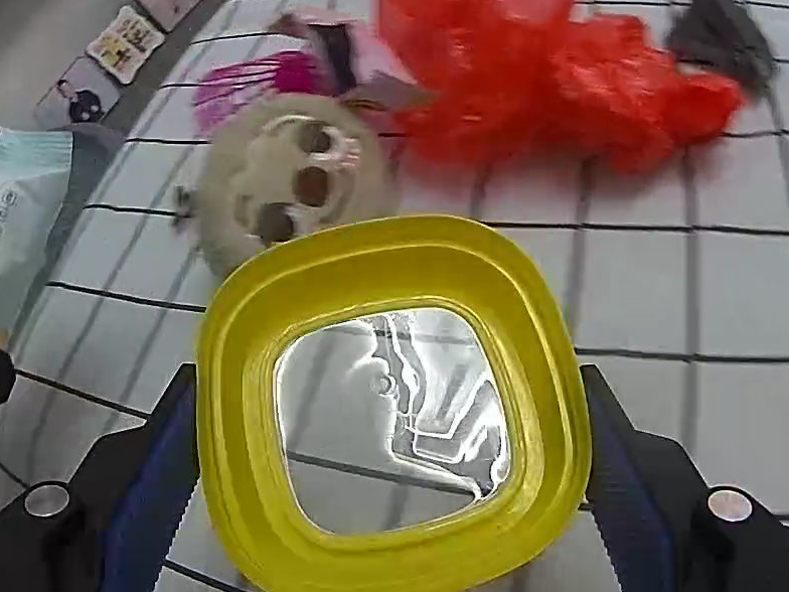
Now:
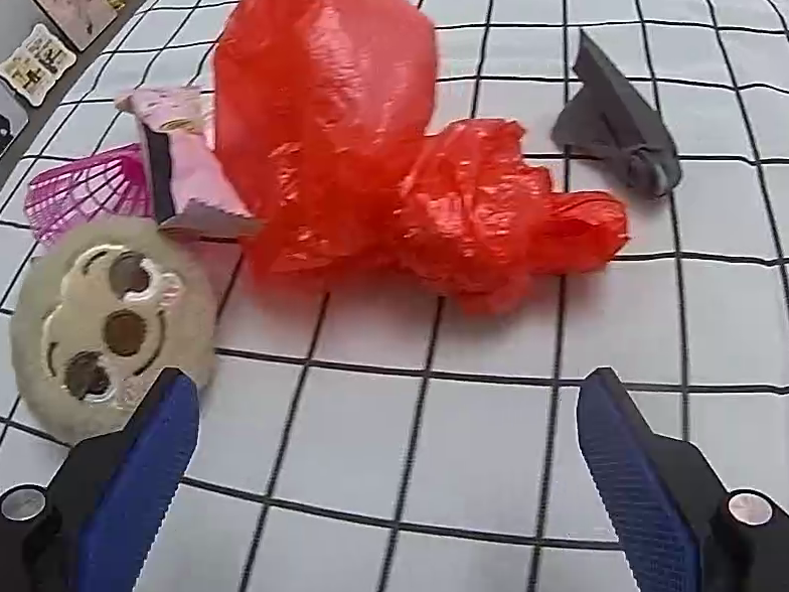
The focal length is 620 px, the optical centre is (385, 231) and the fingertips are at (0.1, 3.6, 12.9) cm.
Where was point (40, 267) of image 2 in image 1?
[220, 143]
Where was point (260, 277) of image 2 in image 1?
[425, 151]
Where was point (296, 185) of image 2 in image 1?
[470, 56]
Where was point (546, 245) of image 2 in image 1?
[679, 109]
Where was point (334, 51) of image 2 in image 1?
out of view
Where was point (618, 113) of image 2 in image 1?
[721, 20]
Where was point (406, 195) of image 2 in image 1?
[562, 65]
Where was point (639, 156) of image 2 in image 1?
[741, 53]
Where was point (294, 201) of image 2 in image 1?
[467, 70]
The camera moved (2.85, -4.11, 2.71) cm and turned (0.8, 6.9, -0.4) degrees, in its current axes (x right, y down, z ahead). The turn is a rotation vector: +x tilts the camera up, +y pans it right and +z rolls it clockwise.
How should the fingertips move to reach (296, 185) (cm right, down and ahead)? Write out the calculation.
Same point in image 1: (470, 56)
Lens distortion: small
Without the rotation = (470, 56) rotated by (-0.8, -6.9, 0.4) degrees = (396, 67)
Shift in y = 67 − 185 = -118 px
Pixels from centre = 67 − 231 = -164 px
Depth = (focal length × move down − pixels from centre × move ahead) ÷ shift = (620 × (-4.11) − (-164) × 2.71) ÷ (-118) = (-2548.2 − (-444.44)) ÷ (-118) = -2103.76 ÷ (-118) = 17.8 cm
Right of the camera = (x − centre x) × depth ÷ focal length = (296 − 385) × 17.8 ÷ 620 = -2.6 cm
Down from the camera = (y − centre y) × depth ÷ focal length = (185 − 231) × 17.8 ÷ 620 = -1.3 cm
From the fingertips = (right, down, depth) − fingertips = (-2.6, -1.3, 17.8) − (0.1, 3.6, 12.9) = (-2.7, -4.9, 4.9) cm
Between the fingers? no
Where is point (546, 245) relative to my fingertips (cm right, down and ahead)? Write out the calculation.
Same point in image 1: (679, 109)
Lens distortion: too large to triangulate
Estimated depth ≈ 16.6 cm
Right of the camera = (x − centre x) × depth ÷ focal length = (546 − 385) × 16.6 ÷ 620 = 4.3 cm
Down from the camera = (y − centre y) × depth ÷ focal length = (245 − 231) × 16.6 ÷ 620 = 0.4 cm
From the fingertips = (right, down, depth) − fingertips = (4.3, 0.4, 16.6) − (0.1, 3.6, 12.9) = (4.2, -3.2, 3.7) cm
Between the fingers? no
